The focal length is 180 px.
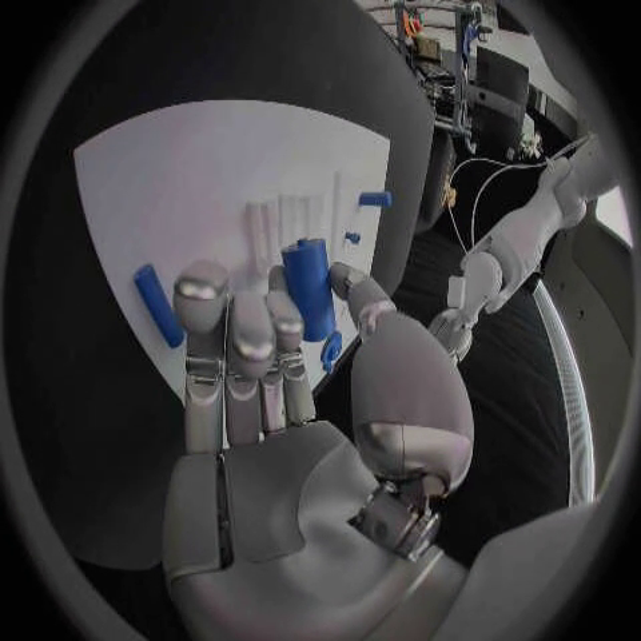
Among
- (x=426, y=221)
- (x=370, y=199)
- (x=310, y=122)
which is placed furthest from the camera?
(x=426, y=221)

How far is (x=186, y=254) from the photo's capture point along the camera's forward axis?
105 mm

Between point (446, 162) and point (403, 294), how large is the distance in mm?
884

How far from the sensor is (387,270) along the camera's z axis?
52.3 centimetres

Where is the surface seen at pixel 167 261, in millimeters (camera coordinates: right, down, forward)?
(-100, -32, 95)

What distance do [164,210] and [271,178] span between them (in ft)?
0.281

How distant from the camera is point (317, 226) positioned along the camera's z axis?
19.4cm

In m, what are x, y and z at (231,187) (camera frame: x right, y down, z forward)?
(-0.061, -0.078, 0.110)

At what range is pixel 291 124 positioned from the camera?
0.119 meters

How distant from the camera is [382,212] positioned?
0.333 m

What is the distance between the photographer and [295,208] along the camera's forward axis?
0.163m

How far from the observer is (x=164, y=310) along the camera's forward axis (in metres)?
0.090

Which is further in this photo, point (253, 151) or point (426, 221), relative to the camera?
point (426, 221)

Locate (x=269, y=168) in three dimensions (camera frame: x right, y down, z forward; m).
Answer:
(-0.037, -0.099, 0.125)

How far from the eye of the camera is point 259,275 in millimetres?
164

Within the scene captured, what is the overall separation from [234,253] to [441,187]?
152.6 centimetres

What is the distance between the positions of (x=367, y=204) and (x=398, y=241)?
341mm

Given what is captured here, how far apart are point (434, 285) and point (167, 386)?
5.915 ft

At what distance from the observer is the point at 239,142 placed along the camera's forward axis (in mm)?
98

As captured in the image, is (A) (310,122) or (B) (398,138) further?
(B) (398,138)

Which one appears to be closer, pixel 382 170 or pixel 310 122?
pixel 310 122

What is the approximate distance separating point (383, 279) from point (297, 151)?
0.455 metres

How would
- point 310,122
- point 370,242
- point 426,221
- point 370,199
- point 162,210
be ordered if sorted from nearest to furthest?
point 162,210 → point 310,122 → point 370,199 → point 370,242 → point 426,221
